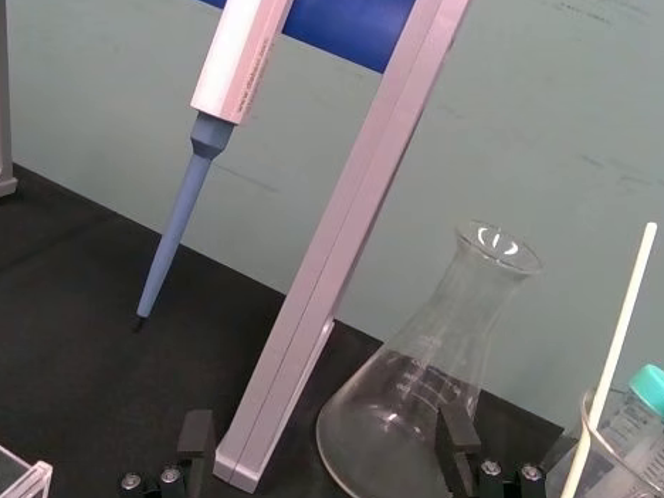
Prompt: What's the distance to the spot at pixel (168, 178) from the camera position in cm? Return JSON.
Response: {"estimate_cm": 74.3}

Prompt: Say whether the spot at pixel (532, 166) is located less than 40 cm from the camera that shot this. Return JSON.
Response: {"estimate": false}

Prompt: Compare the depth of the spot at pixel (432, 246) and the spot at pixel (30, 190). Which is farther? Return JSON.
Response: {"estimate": "spot at pixel (432, 246)"}

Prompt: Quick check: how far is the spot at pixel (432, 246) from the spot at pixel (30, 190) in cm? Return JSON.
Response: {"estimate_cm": 43.6}

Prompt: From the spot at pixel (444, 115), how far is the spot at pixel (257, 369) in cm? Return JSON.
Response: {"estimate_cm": 43.9}

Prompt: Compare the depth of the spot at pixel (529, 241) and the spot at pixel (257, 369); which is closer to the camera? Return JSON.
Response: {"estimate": "spot at pixel (257, 369)"}

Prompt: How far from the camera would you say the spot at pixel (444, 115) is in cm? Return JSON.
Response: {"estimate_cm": 61.9}

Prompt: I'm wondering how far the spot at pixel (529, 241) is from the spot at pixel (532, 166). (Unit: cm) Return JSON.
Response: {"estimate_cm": 8.6}

